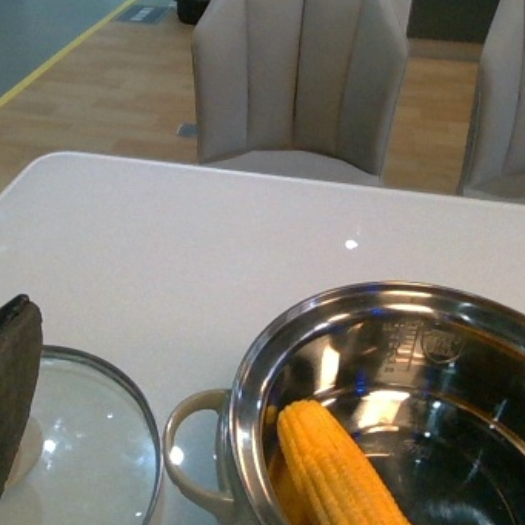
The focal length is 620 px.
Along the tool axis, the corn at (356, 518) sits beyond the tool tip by 10.2 cm.
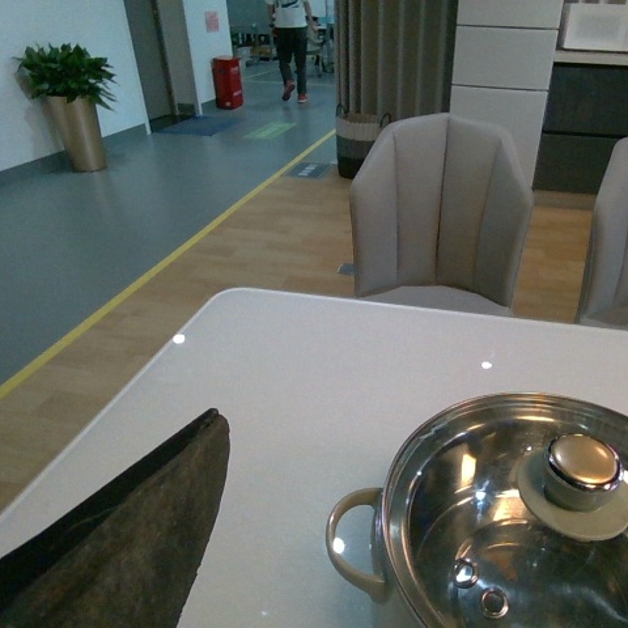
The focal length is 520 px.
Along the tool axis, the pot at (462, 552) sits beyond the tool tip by 18.8 cm.
